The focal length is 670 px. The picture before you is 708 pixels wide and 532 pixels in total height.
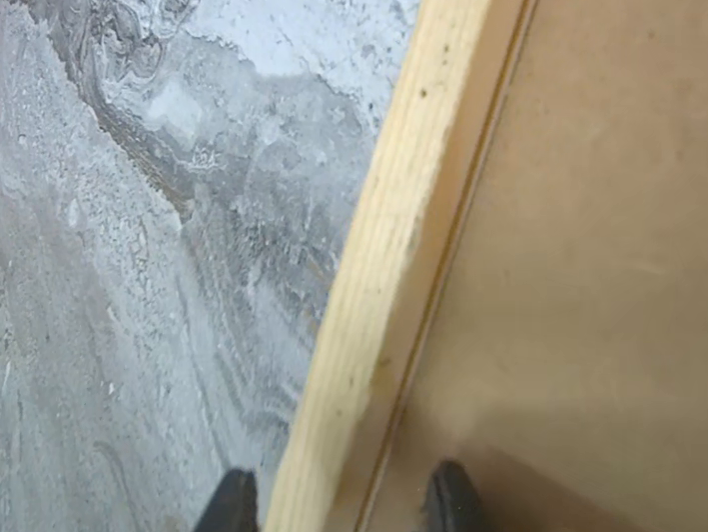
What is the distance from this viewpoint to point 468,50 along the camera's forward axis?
0.312ft

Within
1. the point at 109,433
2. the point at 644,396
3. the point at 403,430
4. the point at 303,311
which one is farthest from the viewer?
the point at 109,433

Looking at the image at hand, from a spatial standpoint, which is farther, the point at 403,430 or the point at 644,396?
the point at 403,430

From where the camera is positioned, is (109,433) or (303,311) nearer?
(303,311)

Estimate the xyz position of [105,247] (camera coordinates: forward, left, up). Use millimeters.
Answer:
(231, 85, 7)

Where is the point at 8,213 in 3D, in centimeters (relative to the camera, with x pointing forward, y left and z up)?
(31.7, 16.4, 2.5)

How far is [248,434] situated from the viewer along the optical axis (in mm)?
165

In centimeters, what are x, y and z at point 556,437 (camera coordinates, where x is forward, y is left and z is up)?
(9.4, -2.6, -2.0)

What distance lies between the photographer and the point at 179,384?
18.9cm

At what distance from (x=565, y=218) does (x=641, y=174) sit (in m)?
0.012

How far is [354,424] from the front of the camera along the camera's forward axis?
0.379ft

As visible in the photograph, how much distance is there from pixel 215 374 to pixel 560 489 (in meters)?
0.103

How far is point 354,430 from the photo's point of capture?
0.116 m

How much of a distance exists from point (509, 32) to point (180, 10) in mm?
137

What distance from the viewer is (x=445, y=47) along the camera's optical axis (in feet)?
0.323

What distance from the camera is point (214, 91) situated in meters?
0.181

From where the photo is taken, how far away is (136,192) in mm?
215

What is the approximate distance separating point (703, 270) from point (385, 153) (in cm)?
5.0

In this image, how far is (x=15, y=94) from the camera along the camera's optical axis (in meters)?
0.322

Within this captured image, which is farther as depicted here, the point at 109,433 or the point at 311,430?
the point at 109,433

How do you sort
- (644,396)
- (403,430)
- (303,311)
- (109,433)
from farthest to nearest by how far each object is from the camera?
(109,433)
(303,311)
(403,430)
(644,396)

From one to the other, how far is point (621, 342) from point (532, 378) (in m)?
0.014
